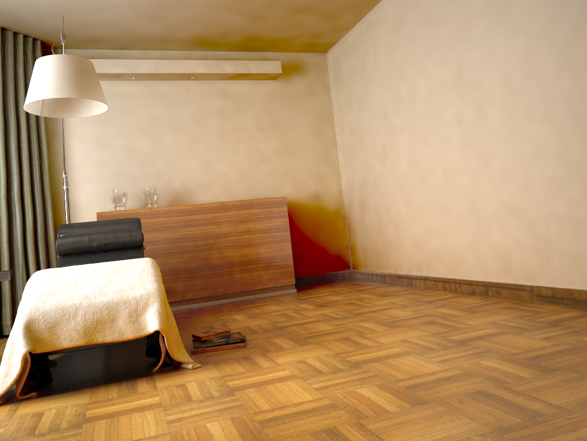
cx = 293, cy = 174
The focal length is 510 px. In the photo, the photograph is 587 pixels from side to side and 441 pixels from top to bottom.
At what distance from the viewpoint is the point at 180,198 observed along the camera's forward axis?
489cm

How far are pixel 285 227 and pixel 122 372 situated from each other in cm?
250

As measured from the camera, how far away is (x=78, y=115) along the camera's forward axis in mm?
3156

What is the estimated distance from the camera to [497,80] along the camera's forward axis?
3176 mm

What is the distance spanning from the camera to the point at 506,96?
3.12 meters

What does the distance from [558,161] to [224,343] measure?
80.9 inches

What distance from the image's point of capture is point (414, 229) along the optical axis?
13.7 feet

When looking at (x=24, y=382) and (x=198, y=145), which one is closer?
(x=24, y=382)

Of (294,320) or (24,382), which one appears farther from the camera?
(294,320)

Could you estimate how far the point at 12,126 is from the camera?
13.5 feet

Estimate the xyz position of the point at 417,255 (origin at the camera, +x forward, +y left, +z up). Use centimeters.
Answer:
(416, -102, -66)

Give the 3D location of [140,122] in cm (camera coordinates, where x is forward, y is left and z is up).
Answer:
(487, 147, 51)

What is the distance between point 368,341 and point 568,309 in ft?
3.74

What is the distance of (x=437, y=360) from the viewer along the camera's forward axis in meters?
2.01

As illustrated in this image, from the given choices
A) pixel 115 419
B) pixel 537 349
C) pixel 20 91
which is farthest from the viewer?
pixel 20 91

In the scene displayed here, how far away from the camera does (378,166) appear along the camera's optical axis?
4676mm

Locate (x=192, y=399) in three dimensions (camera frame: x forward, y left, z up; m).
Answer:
(1.86, 0.37, -0.82)

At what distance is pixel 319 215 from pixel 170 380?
3.31 meters

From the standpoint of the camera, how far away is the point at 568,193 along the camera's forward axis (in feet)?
8.96

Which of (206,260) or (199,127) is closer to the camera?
(206,260)

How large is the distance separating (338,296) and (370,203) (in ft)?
3.60

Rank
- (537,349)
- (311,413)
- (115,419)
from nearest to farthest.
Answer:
1. (311,413)
2. (115,419)
3. (537,349)

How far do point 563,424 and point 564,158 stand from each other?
178cm
